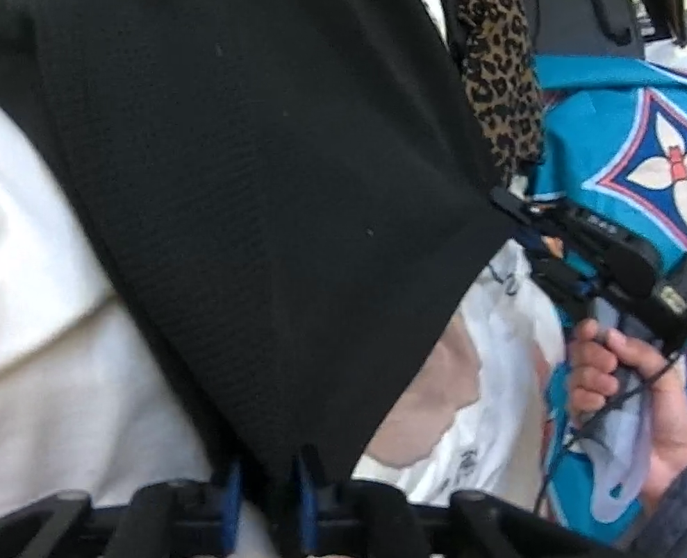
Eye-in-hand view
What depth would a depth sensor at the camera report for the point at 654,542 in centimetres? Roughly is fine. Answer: 29 cm.
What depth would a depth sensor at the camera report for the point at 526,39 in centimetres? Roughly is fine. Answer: 47 cm.
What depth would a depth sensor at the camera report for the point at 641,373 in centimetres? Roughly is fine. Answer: 32 cm.
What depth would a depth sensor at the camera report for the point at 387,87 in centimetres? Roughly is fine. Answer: 28 cm.
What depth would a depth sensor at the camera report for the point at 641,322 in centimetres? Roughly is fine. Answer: 34 cm.
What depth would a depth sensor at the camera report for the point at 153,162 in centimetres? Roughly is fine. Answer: 13 cm.
